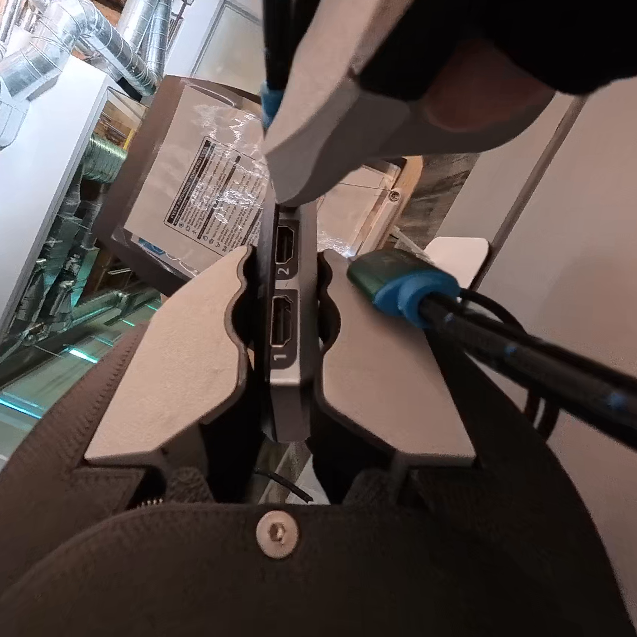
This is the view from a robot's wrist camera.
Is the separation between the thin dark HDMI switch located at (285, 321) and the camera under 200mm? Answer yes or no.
Yes
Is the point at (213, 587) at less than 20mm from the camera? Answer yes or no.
No
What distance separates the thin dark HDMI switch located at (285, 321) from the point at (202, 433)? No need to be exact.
42mm
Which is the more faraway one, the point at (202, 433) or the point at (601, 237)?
The point at (601, 237)
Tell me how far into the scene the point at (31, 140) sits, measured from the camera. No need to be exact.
2245mm
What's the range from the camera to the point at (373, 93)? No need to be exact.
60mm
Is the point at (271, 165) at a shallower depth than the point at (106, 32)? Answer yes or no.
Yes
